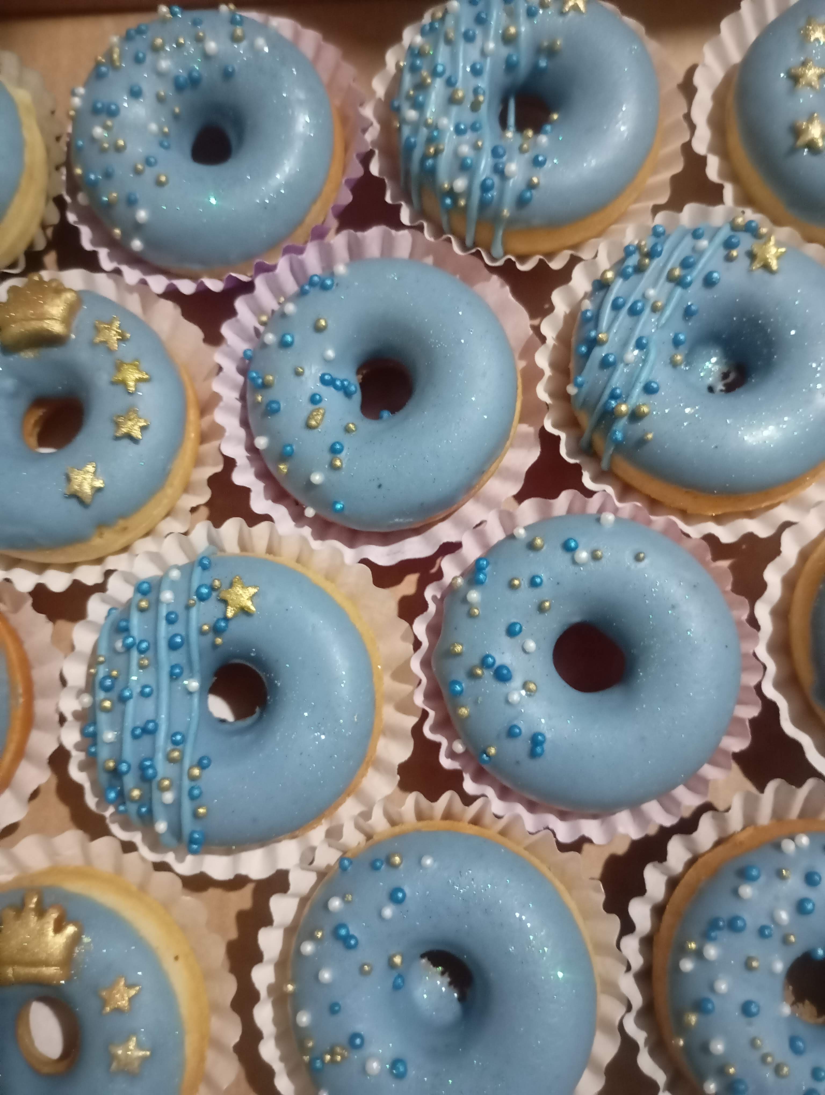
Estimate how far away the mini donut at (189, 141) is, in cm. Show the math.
Endpoints: (70, 141), (344, 141)
Physical size: about 7.3 cm
Size in the image = 344 - 70 = 274 px
Focal length: about 890 px
Depth = focal length * physical size / size in the image = 890 * 7.3 / 274 = 23.7 cm
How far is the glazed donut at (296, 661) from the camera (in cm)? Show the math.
Endpoints: (228, 555), (228, 847)
Physical size: about 7.1 cm
Size in the image = 847 - 555 = 292 px
Depth = focal length * physical size / size in the image = 890 * 7.1 / 292 = 21.6 cm
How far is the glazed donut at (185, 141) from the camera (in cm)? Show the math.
Endpoints: (200, 10), (200, 272)
Physical size: about 7.0 cm
Size in the image = 272 - 10 = 262 px
Depth = focal length * physical size / size in the image = 890 * 7.0 / 262 = 23.8 cm
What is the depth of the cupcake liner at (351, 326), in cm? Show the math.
Endpoints: (377, 227), (377, 563)
Physical size: about 8.7 cm
Size in the image = 563 - 227 = 336 px
Depth = focal length * physical size / size in the image = 890 * 8.7 / 336 = 23.0 cm
